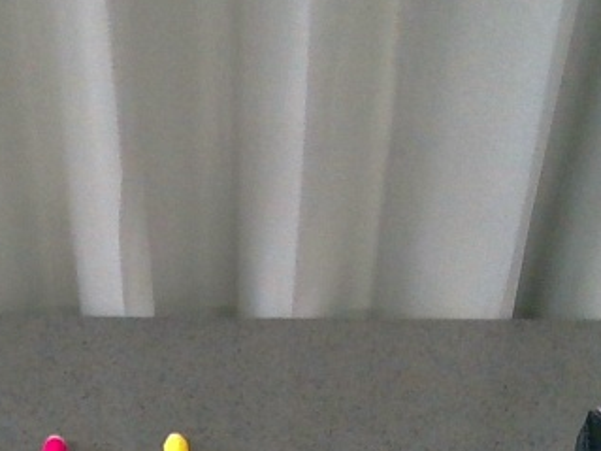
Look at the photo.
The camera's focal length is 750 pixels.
Tell me the distance from the camera to the point at x=336, y=304. I need it in centimeters. Leave out the unit. 69.0
Is it the case that the point at x=592, y=280 is closer to the camera than the point at x=110, y=125? Write 1 for yes and 0 for no. 0
Depth order question: does the point at x=424, y=185 come after the point at x=136, y=433 going away from the camera? Write 1 for yes and 0 for no. 1
Distance of the point at x=424, y=185 relative to the point at x=592, y=280? I need it in centimeters. Leave out the unit. 17.3
